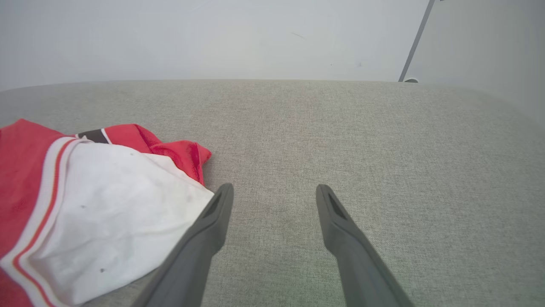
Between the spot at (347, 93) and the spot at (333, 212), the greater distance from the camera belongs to the spot at (347, 93).
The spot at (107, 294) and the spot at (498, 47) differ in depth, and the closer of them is the spot at (107, 294).
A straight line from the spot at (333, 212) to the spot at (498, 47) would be sixty-nine centimetres long.
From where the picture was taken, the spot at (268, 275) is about fifteen centimetres away.
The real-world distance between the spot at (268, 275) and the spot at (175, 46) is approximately fifty-five centimetres.
